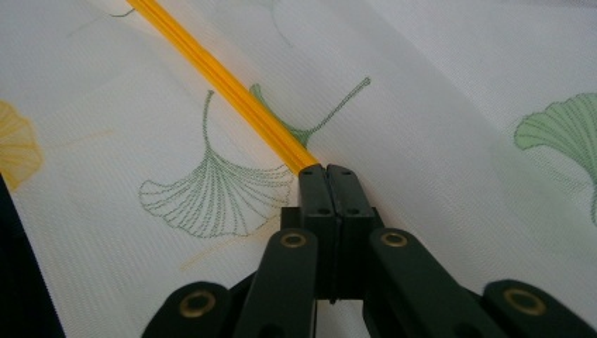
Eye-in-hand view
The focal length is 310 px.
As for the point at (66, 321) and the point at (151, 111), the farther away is the point at (151, 111).
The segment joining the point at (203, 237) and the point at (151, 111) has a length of 7 centimeters.
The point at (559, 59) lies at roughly 12 centimeters from the camera.
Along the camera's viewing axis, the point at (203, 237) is 11 centimeters out.
